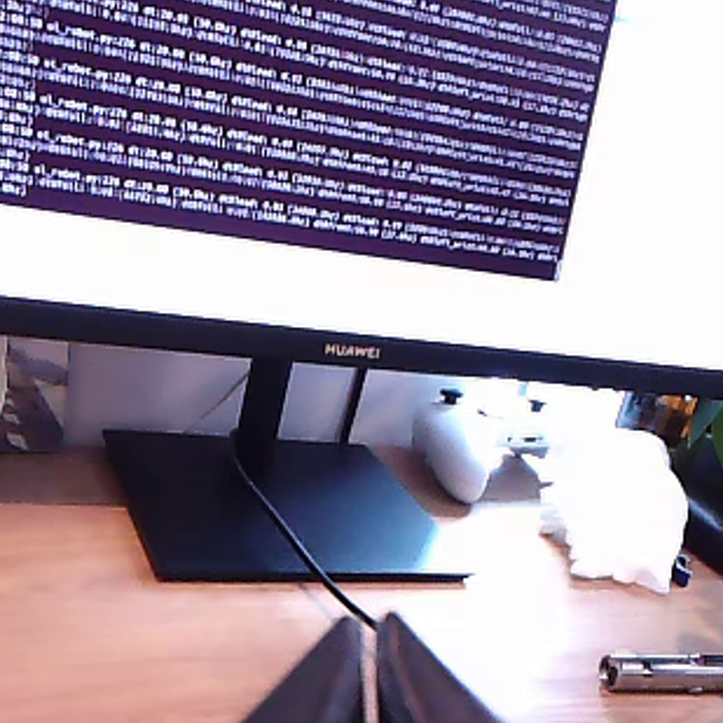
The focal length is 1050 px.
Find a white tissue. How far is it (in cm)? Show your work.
Pixel: (614, 497)
Edges: (544, 491), (686, 519)
Size in pixels = sqrt((686 - 544)**2 + (519 - 491)**2) = 145 px
True size ~ 9.0 cm
Distance from the camera = focal length * true size / size in pixels = 1050 * 9.0 / 145 = 65.2 cm
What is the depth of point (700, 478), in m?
0.775
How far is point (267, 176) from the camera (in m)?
0.516
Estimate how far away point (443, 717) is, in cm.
10.1
